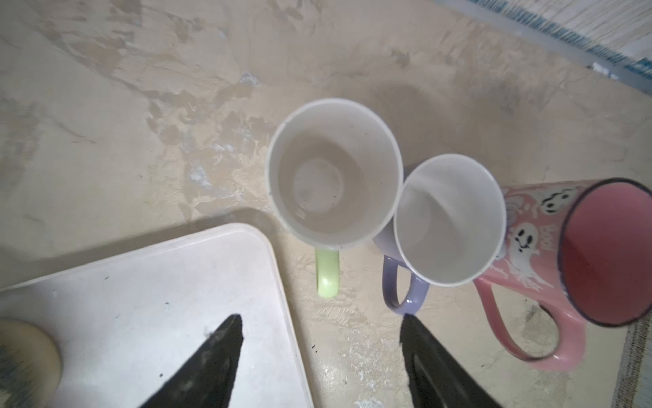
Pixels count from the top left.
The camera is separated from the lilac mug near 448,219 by two hundred twenty millimetres.
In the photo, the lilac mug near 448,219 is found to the right of the gripper.
